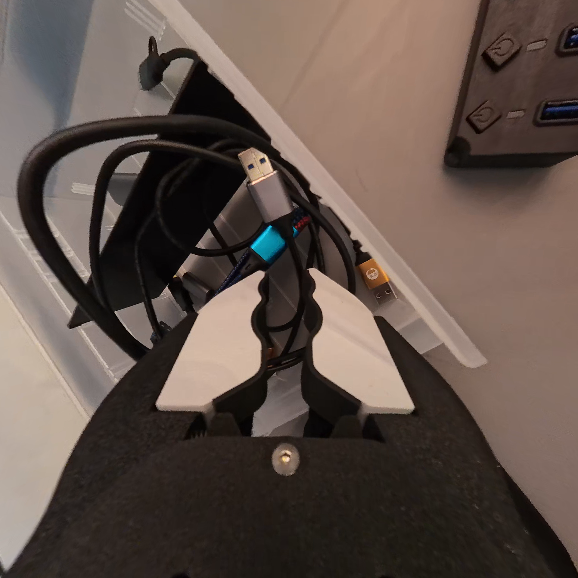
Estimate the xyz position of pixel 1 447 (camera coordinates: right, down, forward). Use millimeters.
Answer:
(-1937, 1066, 1635)

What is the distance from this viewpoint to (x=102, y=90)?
0.224 m

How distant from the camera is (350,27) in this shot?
0.443 feet

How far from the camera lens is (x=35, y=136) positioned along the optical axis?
28.6cm

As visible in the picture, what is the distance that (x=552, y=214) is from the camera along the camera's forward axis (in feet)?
0.389

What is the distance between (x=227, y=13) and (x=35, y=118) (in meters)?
0.275

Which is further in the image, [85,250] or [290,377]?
[85,250]

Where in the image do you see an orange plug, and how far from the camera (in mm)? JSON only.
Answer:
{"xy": [373, 278], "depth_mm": 152}

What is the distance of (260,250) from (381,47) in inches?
5.05

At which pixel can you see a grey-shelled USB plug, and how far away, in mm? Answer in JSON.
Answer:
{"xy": [267, 188], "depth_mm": 115}

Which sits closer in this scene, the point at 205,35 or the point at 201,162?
the point at 205,35

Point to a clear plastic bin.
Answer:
(338, 202)

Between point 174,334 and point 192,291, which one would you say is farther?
point 192,291

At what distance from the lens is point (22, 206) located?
7.1 centimetres

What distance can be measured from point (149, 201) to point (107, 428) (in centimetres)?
11.5

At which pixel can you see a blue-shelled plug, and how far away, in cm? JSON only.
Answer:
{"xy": [268, 247], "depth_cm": 12.9}

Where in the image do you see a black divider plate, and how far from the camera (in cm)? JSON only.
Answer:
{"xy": [150, 250], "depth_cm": 16.4}

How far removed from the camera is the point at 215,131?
0.323 feet

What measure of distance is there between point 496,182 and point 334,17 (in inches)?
5.06

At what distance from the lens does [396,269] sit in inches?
2.38

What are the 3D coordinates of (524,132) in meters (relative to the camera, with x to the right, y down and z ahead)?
(0.096, -0.063, 0.098)

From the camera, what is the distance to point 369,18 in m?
0.131
